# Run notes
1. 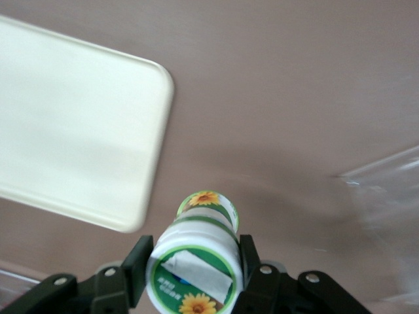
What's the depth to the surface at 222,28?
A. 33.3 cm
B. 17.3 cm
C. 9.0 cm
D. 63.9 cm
A
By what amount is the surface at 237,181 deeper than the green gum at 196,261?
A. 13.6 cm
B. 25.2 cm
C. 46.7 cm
B
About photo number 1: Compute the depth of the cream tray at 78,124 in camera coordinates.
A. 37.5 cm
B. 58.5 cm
A
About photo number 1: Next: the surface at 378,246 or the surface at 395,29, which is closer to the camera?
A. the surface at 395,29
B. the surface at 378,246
A
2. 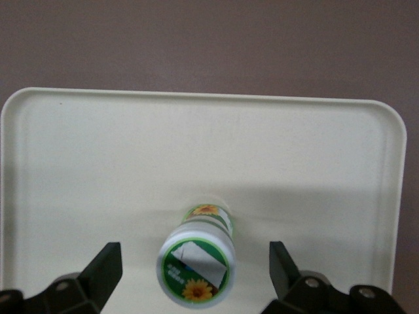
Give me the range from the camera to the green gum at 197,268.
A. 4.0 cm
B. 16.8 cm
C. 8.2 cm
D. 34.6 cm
B
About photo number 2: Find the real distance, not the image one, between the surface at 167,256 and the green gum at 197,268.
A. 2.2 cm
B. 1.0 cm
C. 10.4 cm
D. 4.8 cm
A
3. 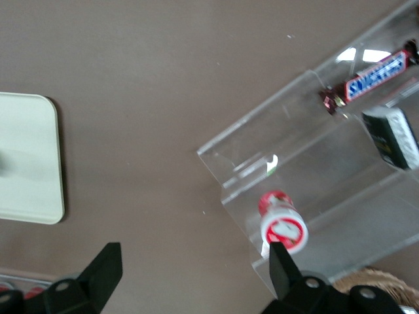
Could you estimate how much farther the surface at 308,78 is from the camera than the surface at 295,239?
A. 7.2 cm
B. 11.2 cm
B
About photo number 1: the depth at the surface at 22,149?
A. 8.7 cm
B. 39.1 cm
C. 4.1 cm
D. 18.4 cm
B
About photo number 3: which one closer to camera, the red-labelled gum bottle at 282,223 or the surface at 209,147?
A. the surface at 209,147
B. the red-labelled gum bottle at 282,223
B
